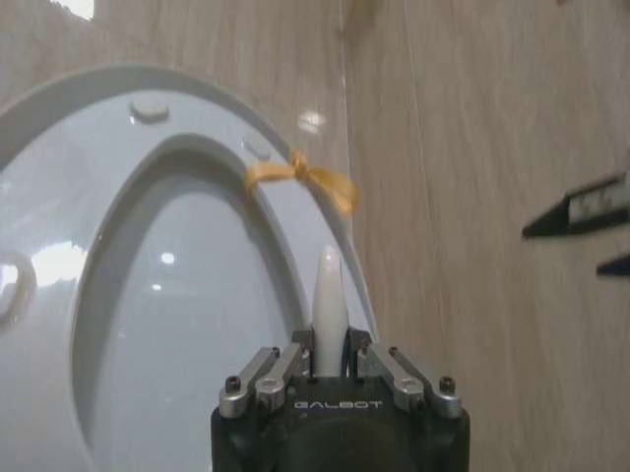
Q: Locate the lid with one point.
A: <90, 196>
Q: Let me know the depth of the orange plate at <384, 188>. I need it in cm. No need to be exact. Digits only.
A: Not in this picture.
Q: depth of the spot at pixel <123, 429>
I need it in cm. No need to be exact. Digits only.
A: 27
